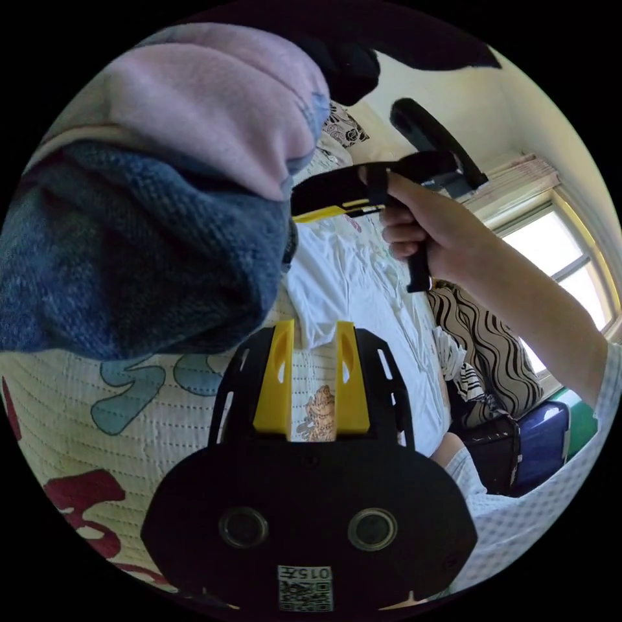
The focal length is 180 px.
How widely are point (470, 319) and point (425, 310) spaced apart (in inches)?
29.13

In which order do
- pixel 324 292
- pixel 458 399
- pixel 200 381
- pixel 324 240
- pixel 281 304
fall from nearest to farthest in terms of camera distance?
pixel 200 381 → pixel 281 304 → pixel 324 292 → pixel 324 240 → pixel 458 399

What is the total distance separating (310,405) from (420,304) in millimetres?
1110

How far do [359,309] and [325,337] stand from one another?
15.7cm

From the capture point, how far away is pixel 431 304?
5.387ft

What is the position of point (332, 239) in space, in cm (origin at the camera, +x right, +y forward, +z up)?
(5.1, 47.0, 21.5)

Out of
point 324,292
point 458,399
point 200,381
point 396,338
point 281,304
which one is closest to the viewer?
point 200,381

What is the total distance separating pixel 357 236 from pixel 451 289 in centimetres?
161.3

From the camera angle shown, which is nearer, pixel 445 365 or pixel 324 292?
pixel 324 292

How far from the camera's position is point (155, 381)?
0.13 m

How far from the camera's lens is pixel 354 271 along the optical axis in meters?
0.49

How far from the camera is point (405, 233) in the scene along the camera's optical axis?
143 millimetres

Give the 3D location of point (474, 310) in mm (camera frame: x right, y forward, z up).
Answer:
(1582, 1380, 74)

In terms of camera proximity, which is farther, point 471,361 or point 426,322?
point 471,361

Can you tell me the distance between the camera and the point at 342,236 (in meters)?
0.57

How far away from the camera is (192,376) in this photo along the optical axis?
0.16 m

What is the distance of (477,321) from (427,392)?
4.513 feet

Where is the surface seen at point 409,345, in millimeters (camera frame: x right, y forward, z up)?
(343, 602, -99)

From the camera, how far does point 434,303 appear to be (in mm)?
1630

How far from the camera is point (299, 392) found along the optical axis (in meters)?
0.24

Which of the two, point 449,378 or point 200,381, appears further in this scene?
point 449,378

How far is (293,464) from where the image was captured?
0.04 m
